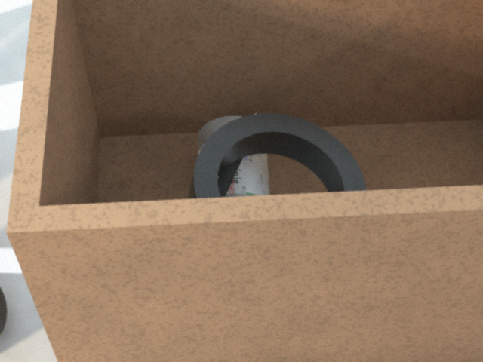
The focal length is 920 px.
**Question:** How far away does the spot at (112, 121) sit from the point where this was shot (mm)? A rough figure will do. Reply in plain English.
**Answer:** About 644 millimeters.

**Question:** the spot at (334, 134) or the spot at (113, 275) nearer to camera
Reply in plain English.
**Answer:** The spot at (113, 275).

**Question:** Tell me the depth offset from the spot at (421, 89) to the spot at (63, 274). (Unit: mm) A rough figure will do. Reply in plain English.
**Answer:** About -188 millimeters.

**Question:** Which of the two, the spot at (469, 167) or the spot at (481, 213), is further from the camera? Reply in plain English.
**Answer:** The farther one is the spot at (469, 167).

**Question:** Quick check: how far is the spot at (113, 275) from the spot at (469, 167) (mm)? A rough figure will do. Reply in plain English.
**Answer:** That's roughly 297 millimeters.

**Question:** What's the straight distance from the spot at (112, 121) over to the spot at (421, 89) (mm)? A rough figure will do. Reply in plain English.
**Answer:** It's about 215 millimeters.

